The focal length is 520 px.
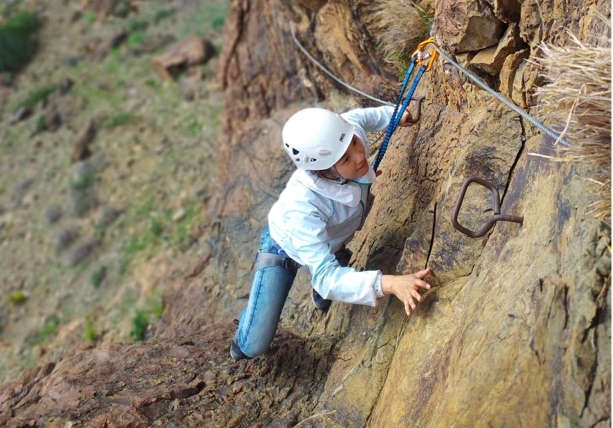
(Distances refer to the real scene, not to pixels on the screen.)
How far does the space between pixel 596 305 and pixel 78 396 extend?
360 cm

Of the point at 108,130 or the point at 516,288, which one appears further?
the point at 108,130

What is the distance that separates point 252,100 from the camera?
842cm

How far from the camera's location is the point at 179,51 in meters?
14.5

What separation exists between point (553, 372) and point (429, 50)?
2.72m

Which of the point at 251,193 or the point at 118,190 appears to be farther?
the point at 118,190

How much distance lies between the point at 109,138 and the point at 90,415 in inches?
444

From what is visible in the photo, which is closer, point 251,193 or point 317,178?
point 317,178

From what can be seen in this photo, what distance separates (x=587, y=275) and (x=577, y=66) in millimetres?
950

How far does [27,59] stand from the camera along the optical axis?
17.6m

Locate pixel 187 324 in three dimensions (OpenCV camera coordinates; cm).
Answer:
(-143, 132, 623)

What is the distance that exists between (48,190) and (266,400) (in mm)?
11676

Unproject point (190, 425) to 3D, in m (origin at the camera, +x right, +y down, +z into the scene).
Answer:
(-0.78, 1.42, 3.50)

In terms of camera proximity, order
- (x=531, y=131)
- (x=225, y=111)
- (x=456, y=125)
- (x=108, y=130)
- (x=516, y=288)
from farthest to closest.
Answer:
(x=108, y=130)
(x=225, y=111)
(x=456, y=125)
(x=531, y=131)
(x=516, y=288)

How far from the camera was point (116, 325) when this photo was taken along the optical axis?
9.09 metres

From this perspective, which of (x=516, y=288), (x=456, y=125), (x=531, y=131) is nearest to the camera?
(x=516, y=288)

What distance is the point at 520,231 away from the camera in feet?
9.48

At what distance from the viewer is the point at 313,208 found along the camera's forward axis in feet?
11.3

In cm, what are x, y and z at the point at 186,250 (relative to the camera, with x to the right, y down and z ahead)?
(-221, 67, 957)

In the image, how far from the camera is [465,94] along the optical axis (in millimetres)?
3734

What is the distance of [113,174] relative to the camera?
12812mm

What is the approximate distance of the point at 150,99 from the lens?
14297mm

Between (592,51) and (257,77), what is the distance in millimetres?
6557
